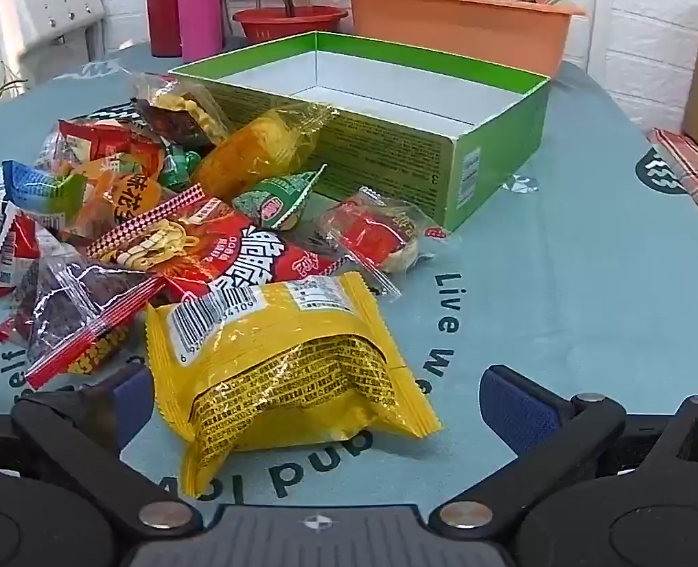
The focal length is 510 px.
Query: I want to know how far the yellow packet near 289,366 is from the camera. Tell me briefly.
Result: Close to 17 cm.
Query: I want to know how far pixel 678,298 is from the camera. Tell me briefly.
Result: Close to 27 cm.
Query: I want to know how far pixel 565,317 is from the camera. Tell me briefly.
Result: Close to 26 cm.
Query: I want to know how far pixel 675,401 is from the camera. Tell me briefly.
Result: Close to 21 cm.
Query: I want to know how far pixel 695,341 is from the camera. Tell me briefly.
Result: Close to 24 cm.
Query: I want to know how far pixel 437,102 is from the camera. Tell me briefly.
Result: Close to 49 cm.
